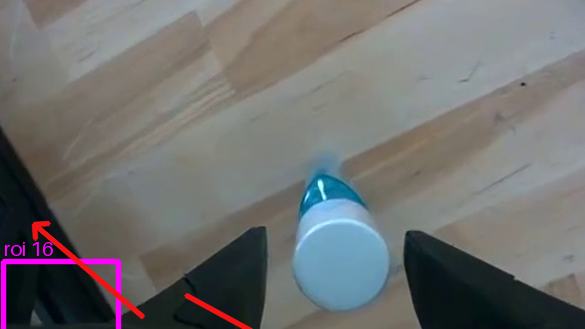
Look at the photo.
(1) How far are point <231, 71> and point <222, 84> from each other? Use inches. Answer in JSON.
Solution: {"answer_in": 0.3}
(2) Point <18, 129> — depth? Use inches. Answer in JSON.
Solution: {"answer_in": 7.5}
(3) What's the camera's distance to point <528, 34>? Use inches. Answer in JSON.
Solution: {"answer_in": 6.5}
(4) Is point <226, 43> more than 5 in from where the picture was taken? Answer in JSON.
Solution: {"answer": true}
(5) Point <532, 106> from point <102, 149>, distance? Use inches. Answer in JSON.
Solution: {"answer_in": 7.9}
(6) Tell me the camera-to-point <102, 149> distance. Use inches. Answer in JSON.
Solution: {"answer_in": 7.5}
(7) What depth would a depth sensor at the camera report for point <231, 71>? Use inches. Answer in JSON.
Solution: {"answer_in": 7.0}
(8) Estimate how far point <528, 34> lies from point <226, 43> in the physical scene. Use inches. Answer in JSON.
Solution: {"answer_in": 5.1}
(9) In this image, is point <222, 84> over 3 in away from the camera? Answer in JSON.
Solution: {"answer": true}
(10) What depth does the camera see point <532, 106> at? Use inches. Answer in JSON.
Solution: {"answer_in": 6.7}
